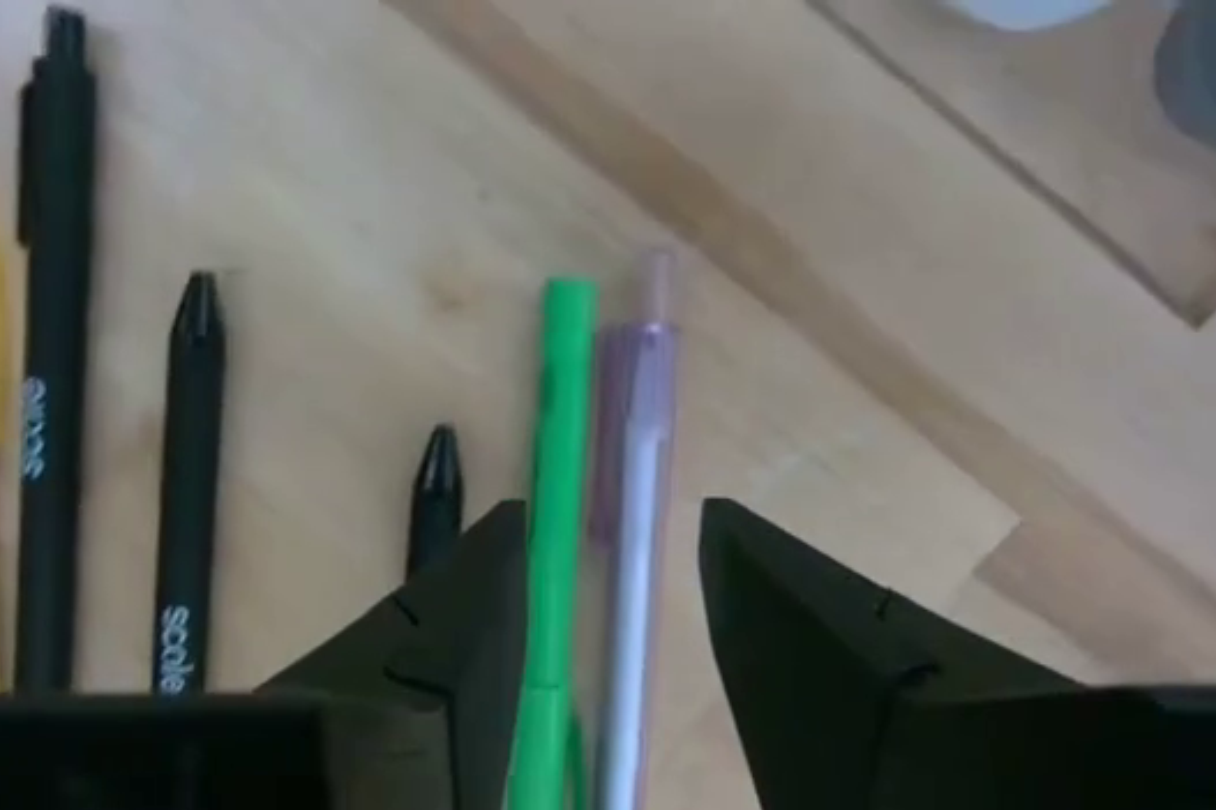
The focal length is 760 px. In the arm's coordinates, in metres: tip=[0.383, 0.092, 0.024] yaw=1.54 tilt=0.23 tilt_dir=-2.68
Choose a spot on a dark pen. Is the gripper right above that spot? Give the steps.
Dark pen: at (437, 504)
Going straight down, the gripper lands at: (631, 488)
Error right in the picture ≈ -0.035 m
Error up in the picture ≈ -0.002 m
Picture right, in the arm's axes = (cos(yaw), sin(yaw)) = (cos(1.54), sin(1.54)) = (0.031, 1.000)
Picture up, in the arm's axes = (-sin(yaw), cos(yaw)) = (-1.000, 0.031)
Move = error right × picture right + error up × picture up = -0.035 × (0.031, 1.000) + (-0.002) × (-1.000, 0.031) = (0.001, -0.035) m
Goal = tip + move = (0.383, 0.092) + (0.001, -0.035) = (0.384, 0.057) m
Distance to move = √(0.001² + (-0.035)²) = 0.035 m
Lined up (within 0.02 m)? 0.035 ≥ 0.02, so no
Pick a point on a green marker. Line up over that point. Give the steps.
Green marker: at (571, 296)
Going straight down, the gripper lands at: (631, 488)
Error right in the picture ≈ -0.011 m
Error up in the picture ≈ 0.036 m
Picture right, in the arm's axes = (cos(yaw), sin(yaw)) = (cos(1.54), sin(1.54)) = (0.031, 1.000)
Picture up, in the arm's axes = (-sin(yaw), cos(yaw)) = (-1.000, 0.031)
Move = error right × picture right + error up × picture up = -0.011 × (0.031, 1.000) + 0.036 × (-1.000, 0.031) = (-0.036, -0.010) m
Goal = tip + move = (0.383, 0.092) + (-0.036, -0.010) = (0.347, 0.082) m
Distance to move = √((-0.036)² + (-0.010)²) = 0.037 m
Already lined up (within 0.02 m)? 0.037 ≥ 0.02, so no
